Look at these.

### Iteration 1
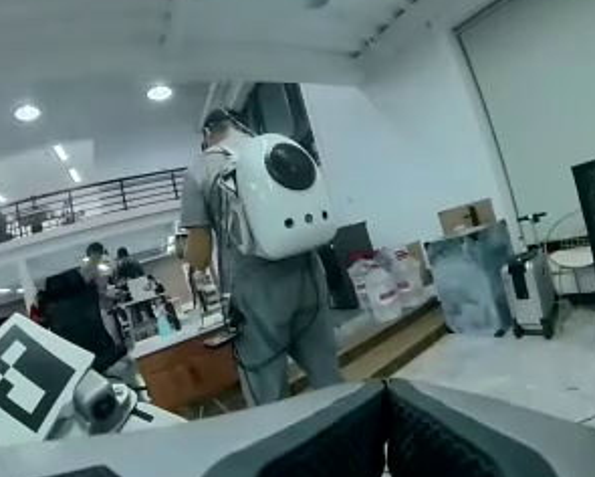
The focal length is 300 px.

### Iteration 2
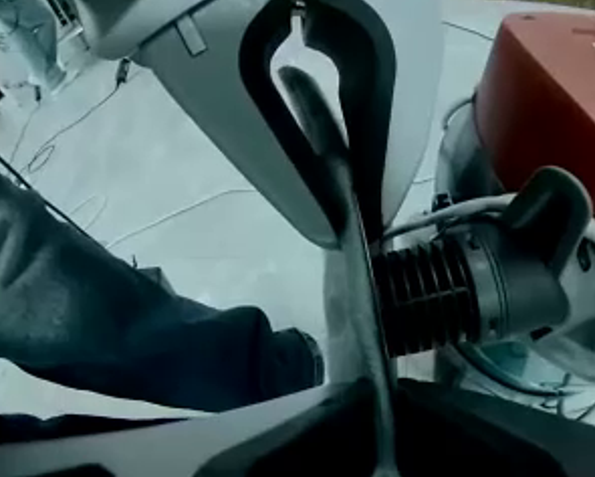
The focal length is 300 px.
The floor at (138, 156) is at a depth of 1.04 m.
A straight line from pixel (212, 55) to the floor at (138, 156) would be 1.11 m long.
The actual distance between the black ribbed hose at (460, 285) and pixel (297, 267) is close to 0.53 m.
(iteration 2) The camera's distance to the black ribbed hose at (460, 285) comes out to 0.11 m.
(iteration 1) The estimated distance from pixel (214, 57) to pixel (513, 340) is 3.32 m.
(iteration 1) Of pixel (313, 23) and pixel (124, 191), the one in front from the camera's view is pixel (313, 23).
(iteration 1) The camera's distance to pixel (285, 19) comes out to 2.39 m.
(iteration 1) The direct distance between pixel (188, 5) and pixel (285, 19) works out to 0.94 m.
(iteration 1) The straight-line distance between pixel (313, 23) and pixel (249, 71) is 0.75 m.
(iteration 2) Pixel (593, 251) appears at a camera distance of 0.08 m.
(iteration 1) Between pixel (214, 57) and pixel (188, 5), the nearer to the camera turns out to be pixel (188, 5).
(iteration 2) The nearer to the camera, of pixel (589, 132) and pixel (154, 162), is pixel (589, 132).
